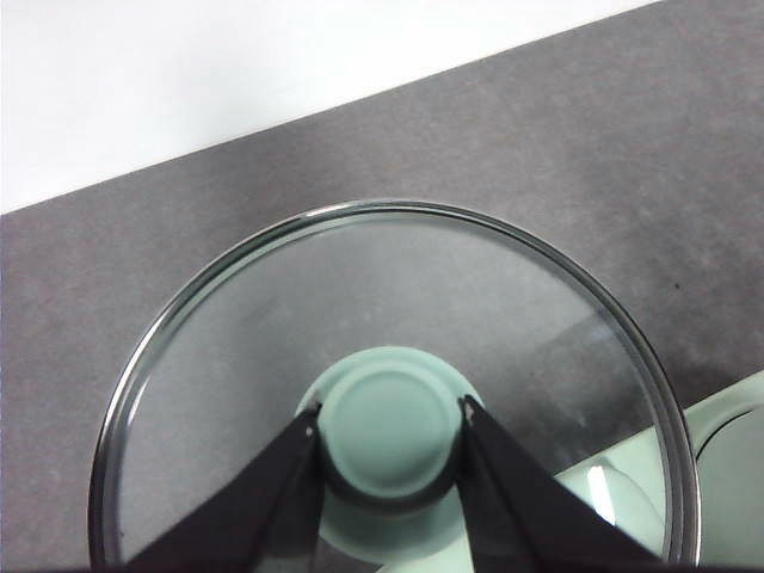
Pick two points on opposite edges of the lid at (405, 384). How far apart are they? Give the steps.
Real size ≈ 15.8 cm
Edge pixels: (115, 394), (663, 376)
Size in the image = √((663 − 115)² + (394 − 376)²) = 548 px
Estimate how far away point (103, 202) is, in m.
0.469
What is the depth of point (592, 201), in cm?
48.3
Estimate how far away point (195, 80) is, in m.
0.431
